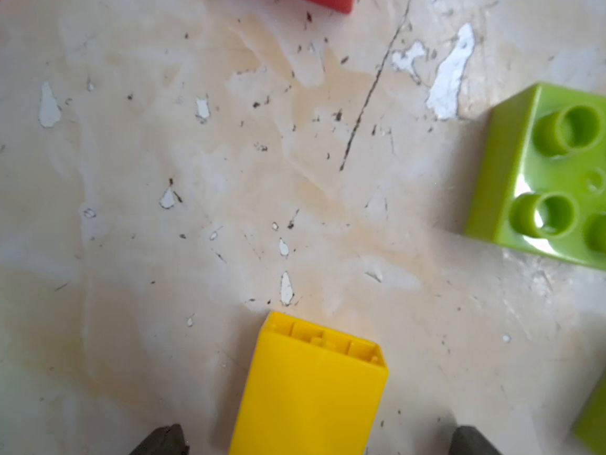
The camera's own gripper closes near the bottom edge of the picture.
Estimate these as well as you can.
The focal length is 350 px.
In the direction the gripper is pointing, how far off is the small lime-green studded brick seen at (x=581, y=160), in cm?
0.9
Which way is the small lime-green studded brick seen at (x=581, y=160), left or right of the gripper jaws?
right
